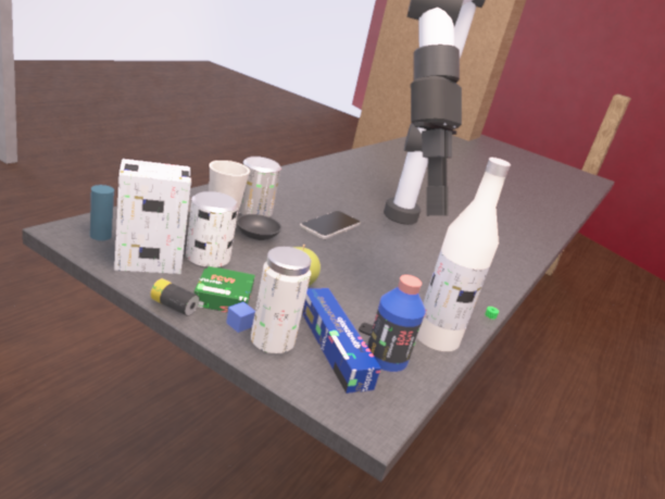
* **Euclidean distance pixel (274, 179) to the box near (340, 341):** 46.2 cm.
* **the bottle near (463, 264) observed depth:** 81.3 cm.
* **pixel (394, 4) z distance from camera:** 225.0 cm.
